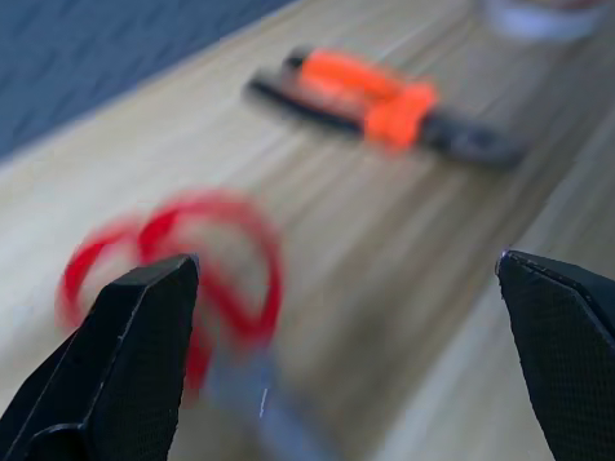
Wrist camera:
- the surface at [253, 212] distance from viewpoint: 24.2 cm
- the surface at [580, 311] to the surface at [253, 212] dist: 18.0 cm
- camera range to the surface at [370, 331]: 19.6 cm
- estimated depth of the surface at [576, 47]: 35.1 cm
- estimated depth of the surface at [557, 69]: 33.0 cm
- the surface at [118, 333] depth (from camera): 7.1 cm
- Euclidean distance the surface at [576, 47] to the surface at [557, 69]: 3.9 cm
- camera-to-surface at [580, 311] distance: 7.6 cm
